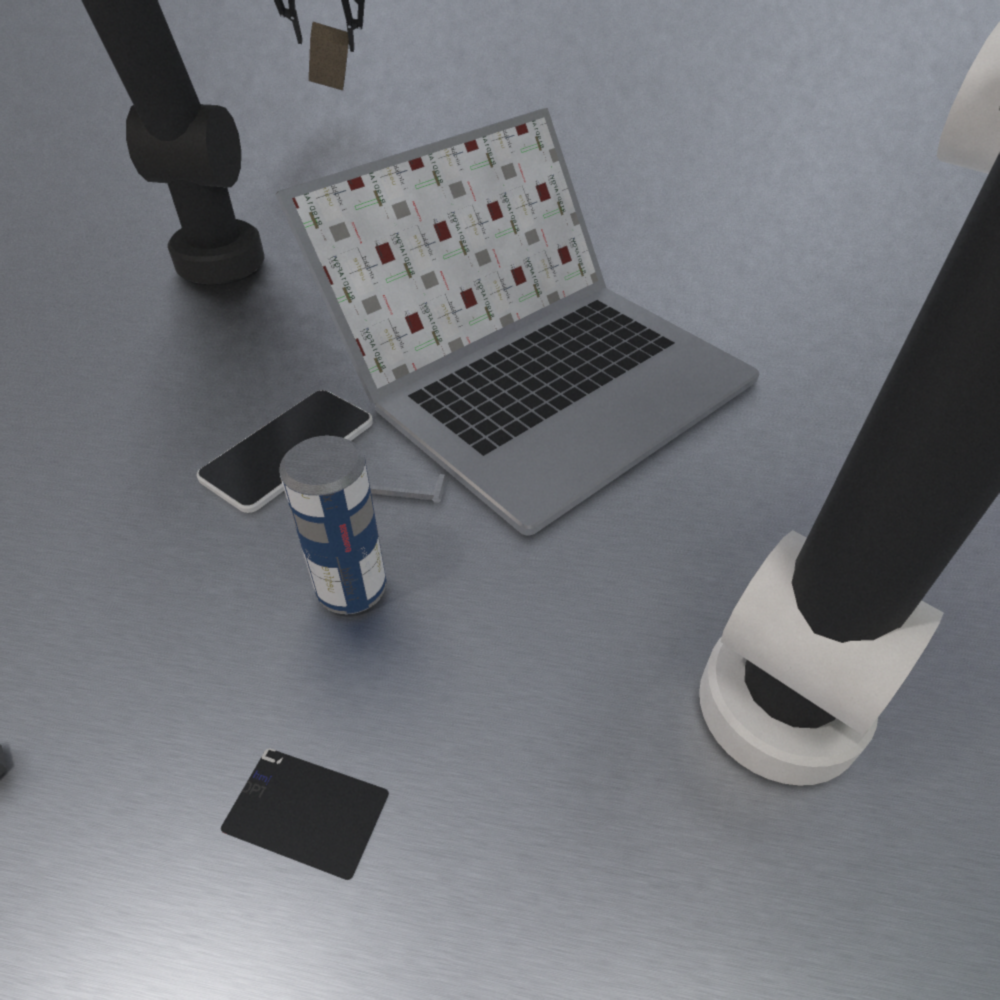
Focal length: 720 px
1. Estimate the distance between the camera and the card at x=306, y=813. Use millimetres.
431
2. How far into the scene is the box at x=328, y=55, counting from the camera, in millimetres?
1142
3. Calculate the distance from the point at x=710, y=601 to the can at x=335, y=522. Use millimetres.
283
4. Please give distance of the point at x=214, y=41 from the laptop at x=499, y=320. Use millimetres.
1266
